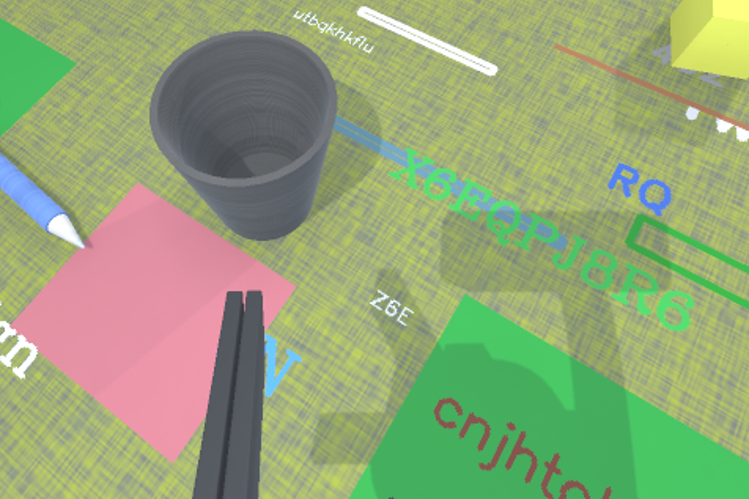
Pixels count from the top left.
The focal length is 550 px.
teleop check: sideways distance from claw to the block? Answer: 22.5 centimetres right
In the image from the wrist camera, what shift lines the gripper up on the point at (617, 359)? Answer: 14.9 centimetres right / 9.0 centimetres down
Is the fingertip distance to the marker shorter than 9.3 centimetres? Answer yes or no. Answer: no
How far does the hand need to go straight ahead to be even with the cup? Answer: roughly 16.5 centimetres
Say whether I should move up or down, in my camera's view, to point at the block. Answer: up
